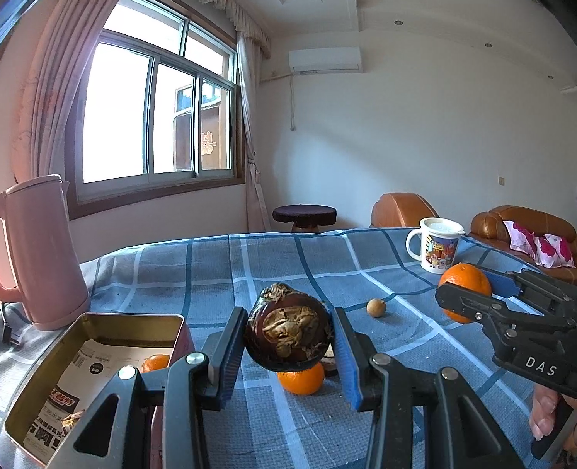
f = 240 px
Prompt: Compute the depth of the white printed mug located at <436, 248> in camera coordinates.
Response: The white printed mug located at <436, 248> sits about 40.3 centimetres away.

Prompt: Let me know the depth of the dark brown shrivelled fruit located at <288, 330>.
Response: Somewhere near 9.6 centimetres.

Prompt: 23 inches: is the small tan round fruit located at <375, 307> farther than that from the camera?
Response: No.

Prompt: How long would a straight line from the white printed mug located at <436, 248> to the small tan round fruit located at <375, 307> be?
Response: Estimated: 22.3 centimetres.

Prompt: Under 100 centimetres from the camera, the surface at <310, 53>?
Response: No.

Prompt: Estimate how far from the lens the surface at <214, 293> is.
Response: Looks like 35.0 centimetres.

